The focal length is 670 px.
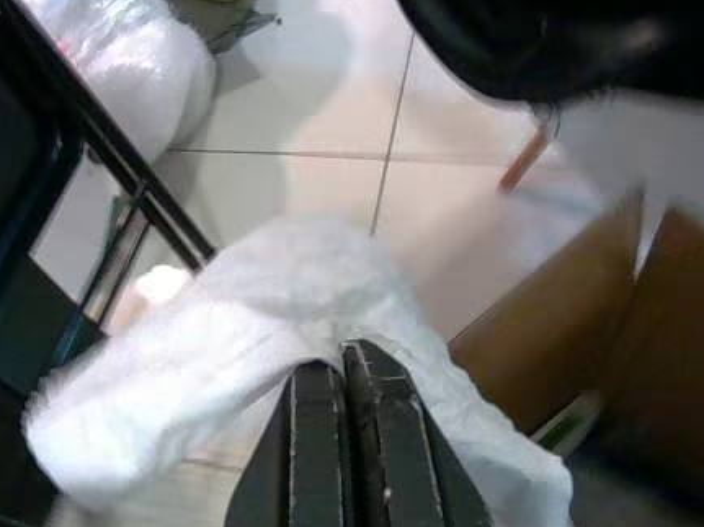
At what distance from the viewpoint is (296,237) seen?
0.134m

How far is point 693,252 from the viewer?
0.467 metres

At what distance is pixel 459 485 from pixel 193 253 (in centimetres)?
85.7

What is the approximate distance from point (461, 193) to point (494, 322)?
1.767 feet

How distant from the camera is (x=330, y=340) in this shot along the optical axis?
0.371 ft

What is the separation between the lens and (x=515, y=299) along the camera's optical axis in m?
0.474

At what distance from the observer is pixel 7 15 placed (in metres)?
0.587

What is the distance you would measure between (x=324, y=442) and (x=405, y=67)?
1123 millimetres

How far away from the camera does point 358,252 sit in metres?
0.132

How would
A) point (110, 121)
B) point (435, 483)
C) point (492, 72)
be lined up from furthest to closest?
point (110, 121) → point (492, 72) → point (435, 483)

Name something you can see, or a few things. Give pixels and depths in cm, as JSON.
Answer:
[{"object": "white tissue", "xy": [253, 340], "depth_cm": 10.9}]

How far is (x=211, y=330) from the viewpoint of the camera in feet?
0.366

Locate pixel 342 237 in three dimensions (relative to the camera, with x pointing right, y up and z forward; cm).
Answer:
(-0.2, 0.5, 14.0)

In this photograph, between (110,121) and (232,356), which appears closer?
(232,356)

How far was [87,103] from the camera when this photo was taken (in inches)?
26.84

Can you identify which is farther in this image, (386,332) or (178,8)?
(178,8)

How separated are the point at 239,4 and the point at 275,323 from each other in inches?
46.37

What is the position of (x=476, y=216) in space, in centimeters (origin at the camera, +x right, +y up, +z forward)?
(17.1, 6.6, 95.8)
